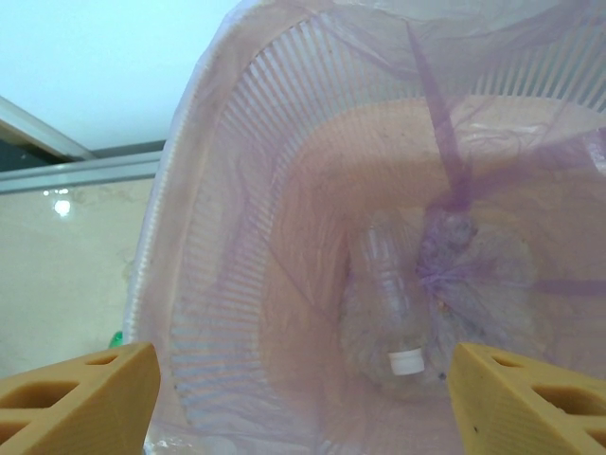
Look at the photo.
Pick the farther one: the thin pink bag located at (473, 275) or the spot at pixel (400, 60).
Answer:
The thin pink bag located at (473, 275), by depth.
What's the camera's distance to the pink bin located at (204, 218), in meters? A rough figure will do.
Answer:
Estimated at 0.18 meters.
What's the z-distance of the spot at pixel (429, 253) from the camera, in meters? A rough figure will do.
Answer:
0.41 meters or so.
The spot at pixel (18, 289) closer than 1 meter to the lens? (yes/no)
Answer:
yes
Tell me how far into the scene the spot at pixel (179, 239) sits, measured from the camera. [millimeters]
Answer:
171 millimeters from the camera.
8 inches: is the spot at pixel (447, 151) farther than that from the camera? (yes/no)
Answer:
yes
